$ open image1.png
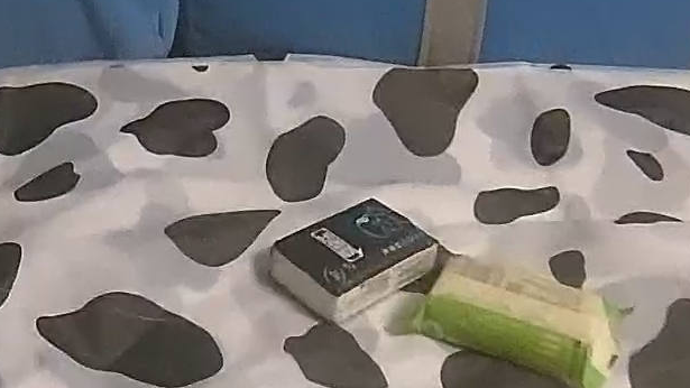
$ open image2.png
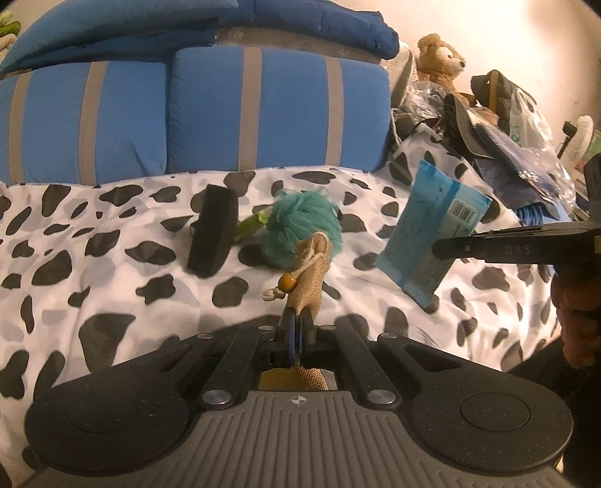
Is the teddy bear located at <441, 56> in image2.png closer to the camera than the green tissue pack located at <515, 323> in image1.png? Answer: No.
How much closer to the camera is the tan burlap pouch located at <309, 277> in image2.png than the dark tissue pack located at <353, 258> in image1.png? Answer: 9.9 inches.
